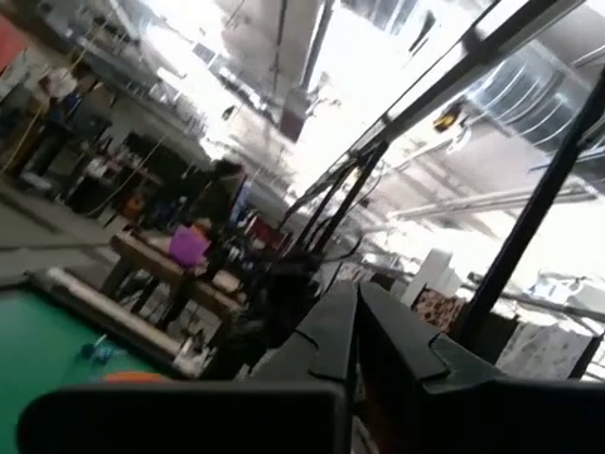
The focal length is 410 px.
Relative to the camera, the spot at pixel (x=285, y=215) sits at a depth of 4.827 m.
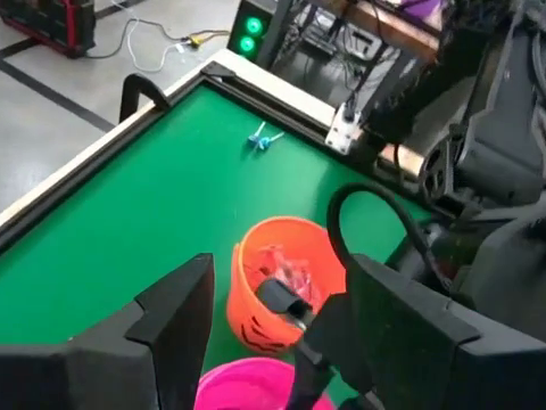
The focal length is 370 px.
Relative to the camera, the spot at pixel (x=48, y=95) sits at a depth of 1.796 m.
